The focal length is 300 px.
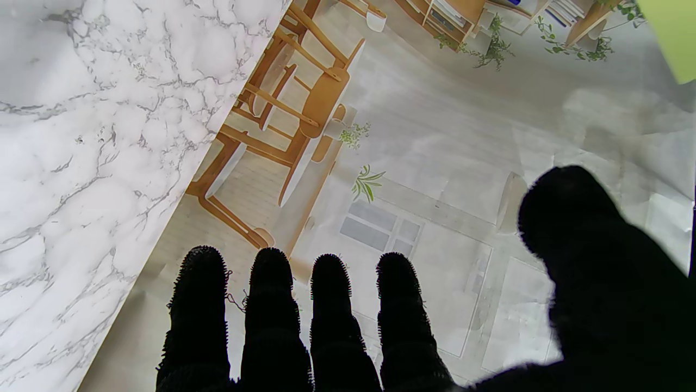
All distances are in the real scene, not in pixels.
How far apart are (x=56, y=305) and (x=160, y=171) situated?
0.16 m

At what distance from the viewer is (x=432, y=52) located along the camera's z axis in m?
0.74

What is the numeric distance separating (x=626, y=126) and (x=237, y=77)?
3.052 ft

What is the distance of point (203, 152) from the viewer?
42.7 cm

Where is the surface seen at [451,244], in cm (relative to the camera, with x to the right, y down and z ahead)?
(22.1, 8.9, 59.6)

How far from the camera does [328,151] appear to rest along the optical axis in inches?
24.40

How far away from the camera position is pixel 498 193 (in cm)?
63.8

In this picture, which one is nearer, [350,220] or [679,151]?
[350,220]

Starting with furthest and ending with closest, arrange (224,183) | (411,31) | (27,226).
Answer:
(411,31)
(224,183)
(27,226)

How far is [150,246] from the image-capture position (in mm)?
404

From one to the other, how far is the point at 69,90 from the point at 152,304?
376 mm

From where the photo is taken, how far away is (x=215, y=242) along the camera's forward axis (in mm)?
527

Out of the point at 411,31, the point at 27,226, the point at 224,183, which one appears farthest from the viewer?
the point at 411,31

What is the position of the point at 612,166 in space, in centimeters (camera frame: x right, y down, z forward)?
(65.2, -7.9, 70.3)

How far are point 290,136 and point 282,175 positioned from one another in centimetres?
8.2

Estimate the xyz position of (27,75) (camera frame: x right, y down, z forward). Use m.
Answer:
(-0.173, -0.069, 0.160)

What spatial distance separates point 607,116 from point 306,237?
81.3 centimetres

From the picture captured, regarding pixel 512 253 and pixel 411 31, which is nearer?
pixel 512 253

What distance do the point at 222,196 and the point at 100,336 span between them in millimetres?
265

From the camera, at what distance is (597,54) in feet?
2.70

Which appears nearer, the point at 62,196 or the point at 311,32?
the point at 62,196

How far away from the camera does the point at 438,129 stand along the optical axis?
2.221 feet

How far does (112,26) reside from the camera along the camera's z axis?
0.20 m
